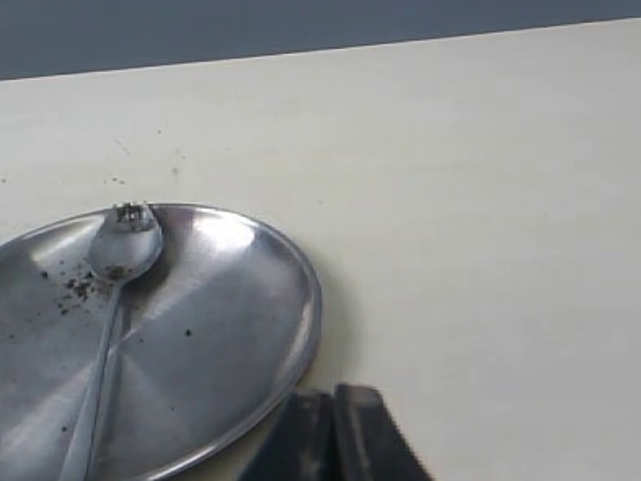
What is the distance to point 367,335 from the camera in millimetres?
396

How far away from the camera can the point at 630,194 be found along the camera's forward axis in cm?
47.3

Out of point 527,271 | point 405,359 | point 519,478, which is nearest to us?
point 519,478

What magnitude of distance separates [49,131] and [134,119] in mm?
62

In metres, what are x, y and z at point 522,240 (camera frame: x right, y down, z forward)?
(0.113, 0.000, 0.446)

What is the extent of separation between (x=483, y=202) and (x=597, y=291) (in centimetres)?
9.6

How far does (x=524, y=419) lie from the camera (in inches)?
13.57

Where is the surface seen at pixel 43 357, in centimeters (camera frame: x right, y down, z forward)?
(-13.6, 5.8, 40.0)

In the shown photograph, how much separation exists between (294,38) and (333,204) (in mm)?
424

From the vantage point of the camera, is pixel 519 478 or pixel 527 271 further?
pixel 527 271

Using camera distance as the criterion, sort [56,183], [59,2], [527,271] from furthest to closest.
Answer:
[59,2] → [56,183] → [527,271]

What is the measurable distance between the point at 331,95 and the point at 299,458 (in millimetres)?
538

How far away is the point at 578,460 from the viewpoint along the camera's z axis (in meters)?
0.326

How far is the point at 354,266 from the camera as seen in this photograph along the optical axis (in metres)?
0.441

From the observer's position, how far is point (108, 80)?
668mm

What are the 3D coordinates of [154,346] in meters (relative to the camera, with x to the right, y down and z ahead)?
(-0.082, 0.052, 0.400)

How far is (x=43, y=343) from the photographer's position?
1.338ft

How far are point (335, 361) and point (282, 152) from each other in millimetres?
206

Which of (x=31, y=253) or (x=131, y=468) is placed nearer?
(x=131, y=468)

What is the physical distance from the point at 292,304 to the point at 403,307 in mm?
57

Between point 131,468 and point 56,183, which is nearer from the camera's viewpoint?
point 131,468

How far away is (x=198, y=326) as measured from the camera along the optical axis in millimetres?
407

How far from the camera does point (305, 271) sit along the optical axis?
0.414m
